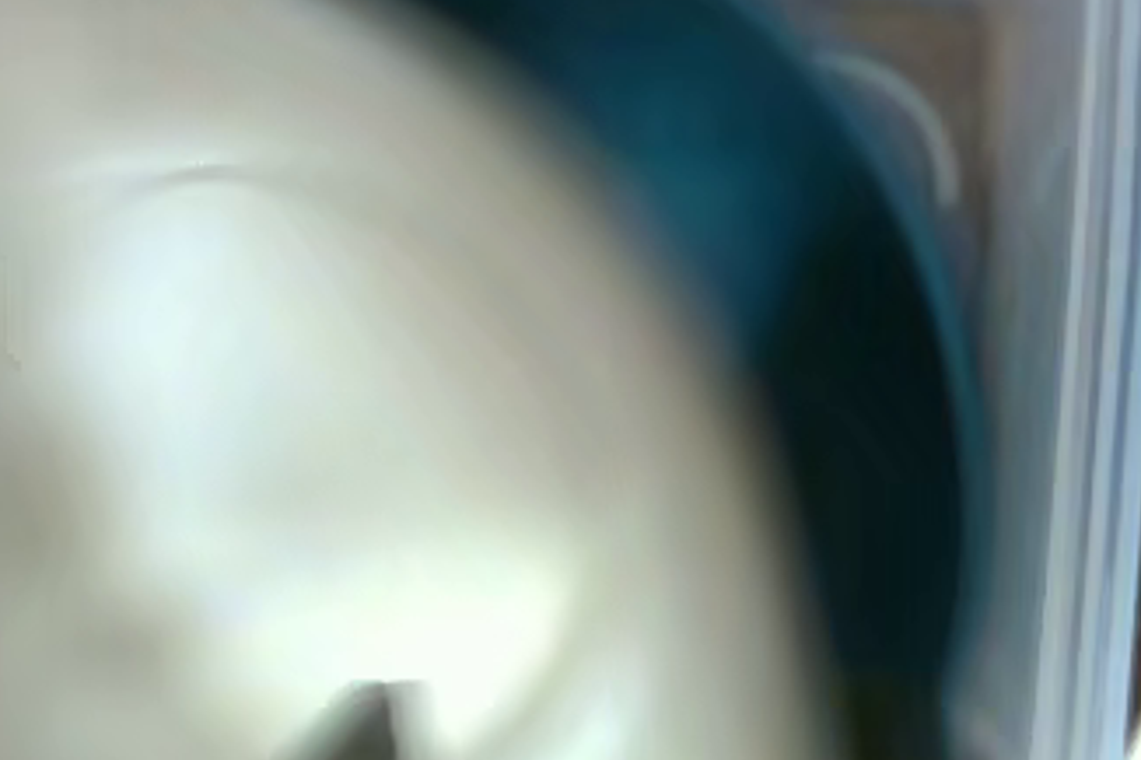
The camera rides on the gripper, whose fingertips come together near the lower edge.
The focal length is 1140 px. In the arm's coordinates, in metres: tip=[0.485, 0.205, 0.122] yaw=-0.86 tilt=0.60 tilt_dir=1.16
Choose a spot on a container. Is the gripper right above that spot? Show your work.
Container: pixel (981, 47)
Going straight down, the gripper lands at: (788, 578)
Error right in the picture ≈ 0.038 m
Error up in the picture ≈ 0.099 m
Picture right, in the arm's axes = (cos(yaw), sin(yaw)) = (cos(-0.86), sin(-0.86)) = (0.652, -0.758)
Picture up, in the arm's axes = (-sin(yaw), cos(yaw)) = (0.758, 0.652)
Move = error right * picture right + error up * picture up = 0.038 * (0.652, -0.758) + 0.099 * (0.758, 0.652) = (0.100, 0.036) m
Goal = tip + move = (0.485, 0.205) + (0.100, 0.036) = (0.585, 0.241) m
Length of the move = sqrt(0.100^2 + 0.036^2) = 0.106 m
Lined up (within 0.02 m)? 0.106 >= 0.02, so no
